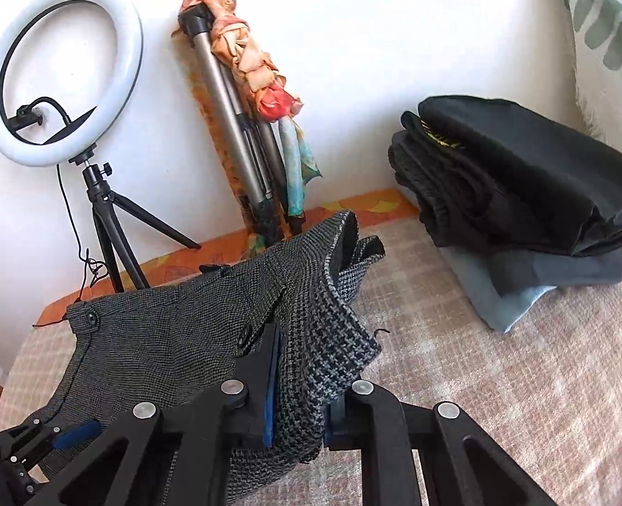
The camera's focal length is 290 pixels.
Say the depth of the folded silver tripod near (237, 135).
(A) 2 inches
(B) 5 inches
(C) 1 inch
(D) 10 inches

D

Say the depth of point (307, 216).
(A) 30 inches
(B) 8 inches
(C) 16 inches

C

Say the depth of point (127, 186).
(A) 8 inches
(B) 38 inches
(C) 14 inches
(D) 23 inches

C

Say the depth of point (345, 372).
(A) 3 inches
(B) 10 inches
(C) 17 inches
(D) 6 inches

A

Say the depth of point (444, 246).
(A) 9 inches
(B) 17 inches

A

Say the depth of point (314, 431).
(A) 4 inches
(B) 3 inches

B

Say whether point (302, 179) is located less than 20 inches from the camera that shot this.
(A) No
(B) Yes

B

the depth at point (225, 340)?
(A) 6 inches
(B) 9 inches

B

